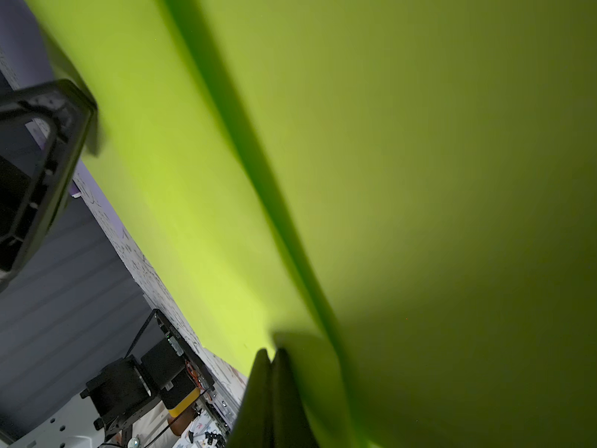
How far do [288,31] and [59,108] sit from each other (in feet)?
0.354

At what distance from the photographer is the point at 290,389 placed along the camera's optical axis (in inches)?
2.89

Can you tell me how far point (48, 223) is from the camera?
0.350ft

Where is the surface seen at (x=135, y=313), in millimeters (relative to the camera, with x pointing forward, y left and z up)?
(656, 454, -229)

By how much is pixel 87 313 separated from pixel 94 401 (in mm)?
334

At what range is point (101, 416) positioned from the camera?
0.324 metres

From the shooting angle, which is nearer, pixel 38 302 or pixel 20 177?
pixel 20 177

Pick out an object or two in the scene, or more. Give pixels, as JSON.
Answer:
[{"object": "paper", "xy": [431, 155]}]

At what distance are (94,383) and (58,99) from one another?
16.74 inches

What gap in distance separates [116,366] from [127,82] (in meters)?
0.474

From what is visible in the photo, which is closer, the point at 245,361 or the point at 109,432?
the point at 245,361

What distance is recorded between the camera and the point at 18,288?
0.474 m

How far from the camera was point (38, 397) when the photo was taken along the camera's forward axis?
527mm

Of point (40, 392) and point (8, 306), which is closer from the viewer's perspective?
point (8, 306)

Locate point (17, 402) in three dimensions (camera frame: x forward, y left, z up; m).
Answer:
(0.500, 0.622, -0.369)

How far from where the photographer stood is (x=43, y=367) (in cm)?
52.5

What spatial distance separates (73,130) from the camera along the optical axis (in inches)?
3.75

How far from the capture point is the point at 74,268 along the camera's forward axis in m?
0.539
